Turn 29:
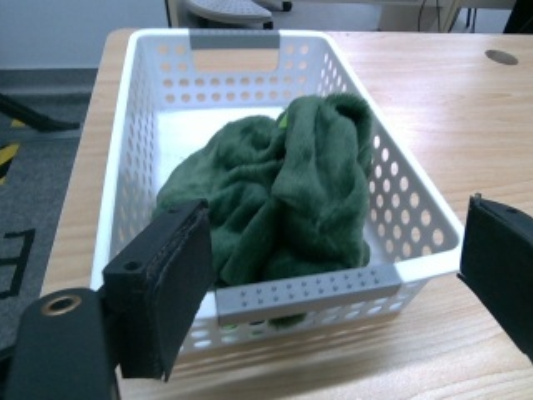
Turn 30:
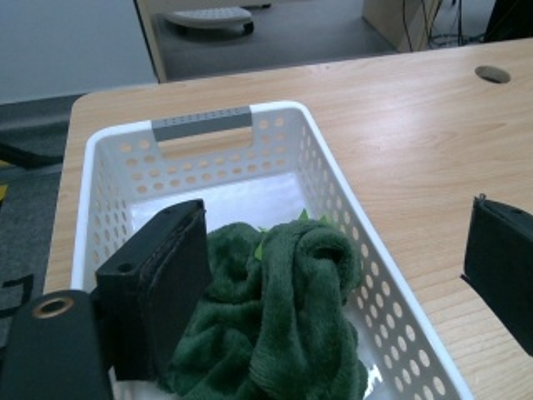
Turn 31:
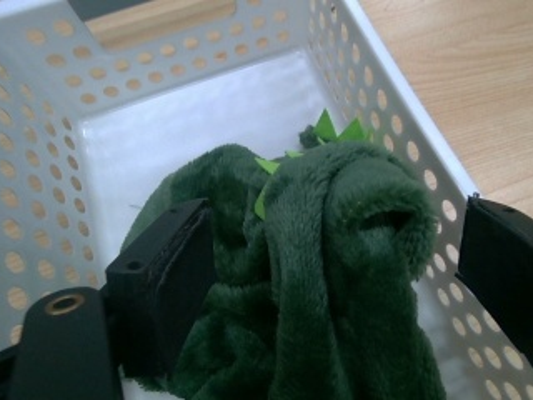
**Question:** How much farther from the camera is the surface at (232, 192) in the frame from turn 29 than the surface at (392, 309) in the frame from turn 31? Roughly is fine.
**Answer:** 6 inches

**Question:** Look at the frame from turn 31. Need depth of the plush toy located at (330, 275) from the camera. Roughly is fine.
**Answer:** ~4 inches

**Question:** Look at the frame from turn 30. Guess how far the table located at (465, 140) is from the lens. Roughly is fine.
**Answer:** ~15 inches

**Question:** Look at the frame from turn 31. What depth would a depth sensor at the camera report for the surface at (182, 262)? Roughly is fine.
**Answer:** ~3 inches

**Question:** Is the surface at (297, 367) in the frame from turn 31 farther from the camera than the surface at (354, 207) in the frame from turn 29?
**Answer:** nope

